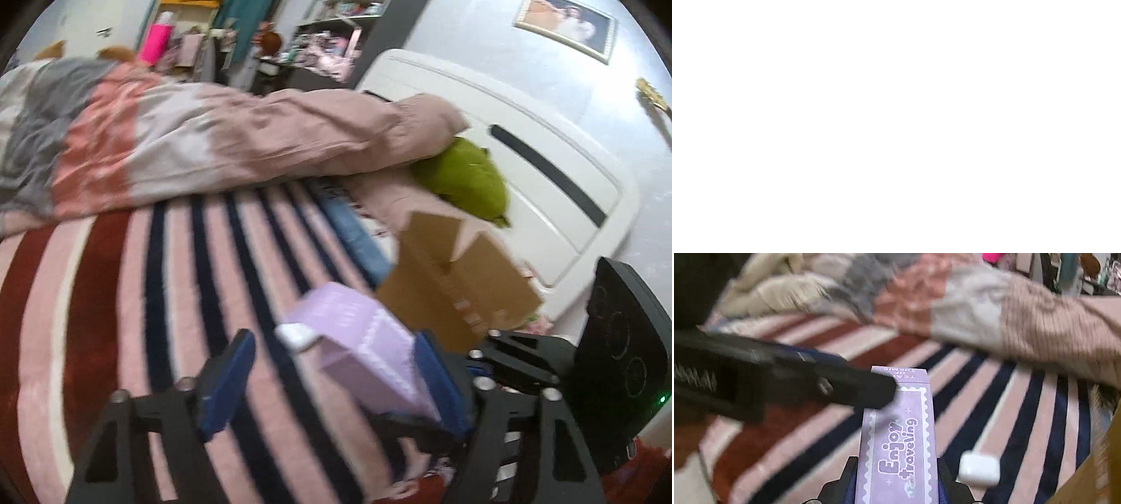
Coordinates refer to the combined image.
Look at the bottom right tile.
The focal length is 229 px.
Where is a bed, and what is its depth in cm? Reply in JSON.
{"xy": [1022, 405], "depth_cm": 36.6}
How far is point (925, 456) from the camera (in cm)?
10.3
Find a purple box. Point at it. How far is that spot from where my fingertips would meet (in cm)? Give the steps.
Where the fingertips would meet: pixel (893, 468), depth ~ 12.9 cm
Purple box: pixel (898, 449), depth ~ 10.5 cm
Ahead = object depth - fingertip depth = 10.5 - 12.9 = -2.4 cm
Right of the fingertips ~ 0.2 cm
Down from the fingertips ~ -1.6 cm
Straight-line distance = sqrt(ahead**2 + right**2 + down**2) = sqrt((-2.4)**2 + 0.2**2 + (-1.6)**2) = 2.9 cm
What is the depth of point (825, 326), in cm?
54.7
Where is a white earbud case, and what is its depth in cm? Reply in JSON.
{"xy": [979, 468], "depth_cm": 24.8}
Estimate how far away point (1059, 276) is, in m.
1.642
